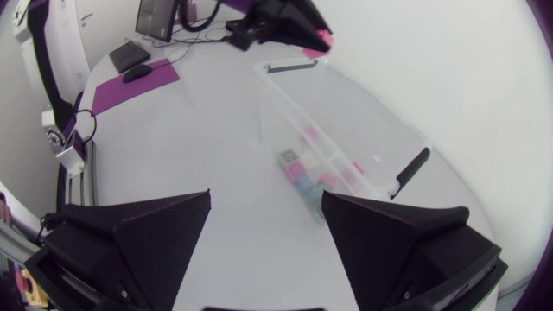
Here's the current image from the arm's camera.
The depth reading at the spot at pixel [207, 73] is 63.8 centimeters.
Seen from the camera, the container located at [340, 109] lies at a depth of 39.7 centimeters.
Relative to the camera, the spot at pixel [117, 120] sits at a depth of 44.7 centimeters.
